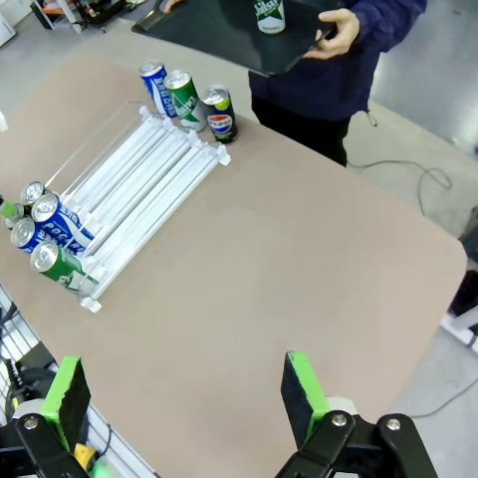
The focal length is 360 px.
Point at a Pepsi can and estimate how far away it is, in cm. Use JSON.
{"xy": [215, 99], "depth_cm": 58.9}
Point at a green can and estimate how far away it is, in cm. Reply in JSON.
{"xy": [51, 261], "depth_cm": 51.7}
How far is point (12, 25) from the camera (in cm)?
314.4
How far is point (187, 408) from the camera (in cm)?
51.8
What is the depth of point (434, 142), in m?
1.498
